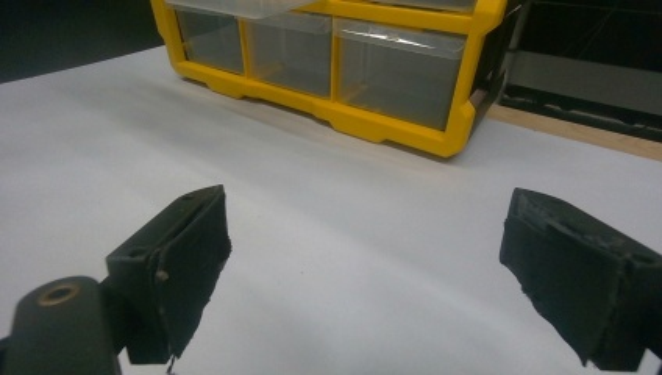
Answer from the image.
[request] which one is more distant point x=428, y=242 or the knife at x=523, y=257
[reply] No knife in view, so I can't say.
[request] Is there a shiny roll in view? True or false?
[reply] false
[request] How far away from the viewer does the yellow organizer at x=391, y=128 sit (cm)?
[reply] 31.3 cm
